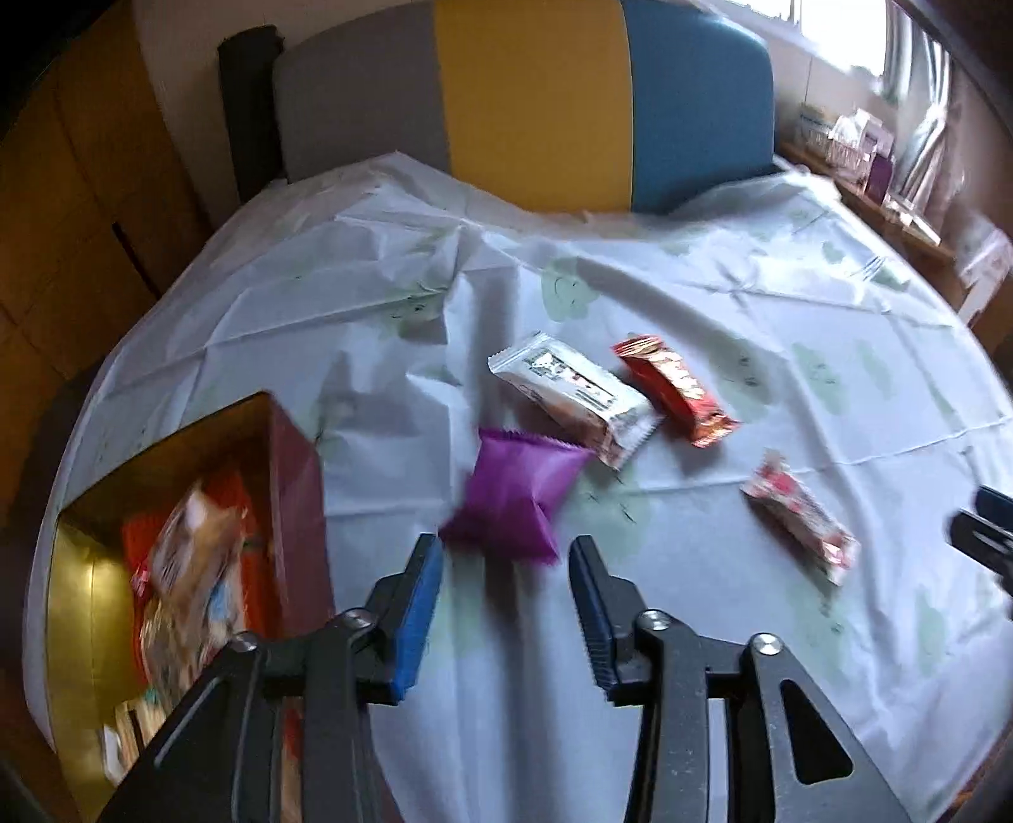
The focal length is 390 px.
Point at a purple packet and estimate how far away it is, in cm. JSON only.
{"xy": [516, 487], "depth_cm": 16.1}
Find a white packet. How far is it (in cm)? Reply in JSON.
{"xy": [570, 395], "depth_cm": 19.6}
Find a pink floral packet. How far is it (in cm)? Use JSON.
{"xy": [801, 516], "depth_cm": 15.7}
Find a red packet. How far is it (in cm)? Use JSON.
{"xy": [674, 389], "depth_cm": 19.8}
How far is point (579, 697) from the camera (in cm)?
13.4
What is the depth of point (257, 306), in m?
0.30
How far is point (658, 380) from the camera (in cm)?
20.5
